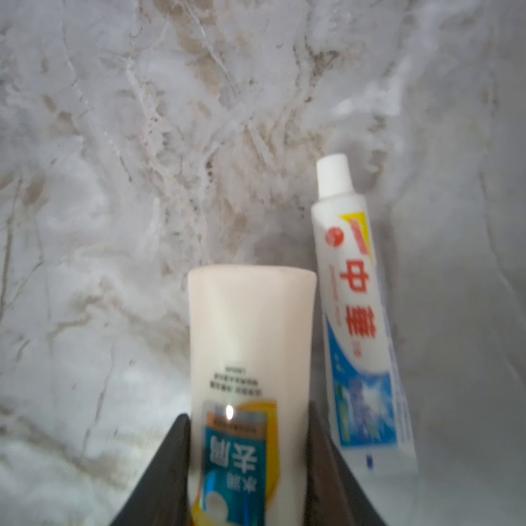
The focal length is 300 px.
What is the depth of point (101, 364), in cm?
12.7
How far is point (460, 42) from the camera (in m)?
0.111
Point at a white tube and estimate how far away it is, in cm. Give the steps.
Location: (368, 406)
Edges: (325, 157), (378, 474)
Size in the image = sqrt((378 - 325)^2 + (474 - 157)^2) = 321 px
True size: about 10.6 cm
Distance from the camera = focal length * true size / size in the image = 300 * 10.6 / 321 = 9.9 cm
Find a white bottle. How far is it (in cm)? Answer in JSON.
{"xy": [268, 378], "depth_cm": 7.6}
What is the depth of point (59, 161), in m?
0.138
